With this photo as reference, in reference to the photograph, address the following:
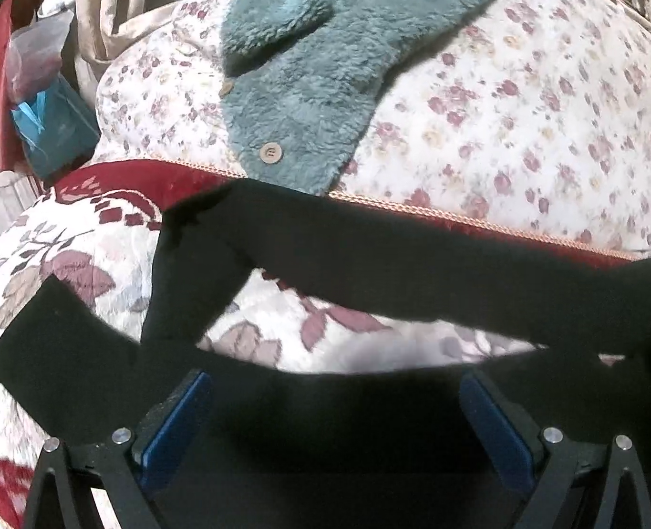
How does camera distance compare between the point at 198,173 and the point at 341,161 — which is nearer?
the point at 341,161

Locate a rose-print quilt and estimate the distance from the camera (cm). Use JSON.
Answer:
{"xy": [531, 109], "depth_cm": 28.6}

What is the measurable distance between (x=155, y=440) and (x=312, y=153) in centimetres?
32.5

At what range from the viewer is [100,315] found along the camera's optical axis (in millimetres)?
219

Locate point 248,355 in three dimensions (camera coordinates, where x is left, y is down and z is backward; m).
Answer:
(0.065, 0.075, -0.230)

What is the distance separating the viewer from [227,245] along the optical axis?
29.5 centimetres

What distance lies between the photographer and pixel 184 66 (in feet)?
1.238

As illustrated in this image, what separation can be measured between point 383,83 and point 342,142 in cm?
11.8

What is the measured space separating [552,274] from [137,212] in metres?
0.459

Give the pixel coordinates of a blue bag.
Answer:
[49,128]

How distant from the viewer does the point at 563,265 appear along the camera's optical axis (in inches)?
8.45

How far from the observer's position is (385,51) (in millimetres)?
277

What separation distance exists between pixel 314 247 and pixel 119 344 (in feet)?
0.651

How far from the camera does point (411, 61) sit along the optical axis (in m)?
0.319

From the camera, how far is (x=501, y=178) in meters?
0.310

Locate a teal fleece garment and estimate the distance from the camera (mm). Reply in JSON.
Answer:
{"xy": [316, 76], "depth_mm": 291}

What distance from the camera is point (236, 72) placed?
34.2 centimetres

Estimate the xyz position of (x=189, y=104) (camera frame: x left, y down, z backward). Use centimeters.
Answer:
(21.5, -25.6, -37.7)

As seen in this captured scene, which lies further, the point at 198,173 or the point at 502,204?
the point at 198,173

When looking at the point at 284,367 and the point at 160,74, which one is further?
the point at 160,74
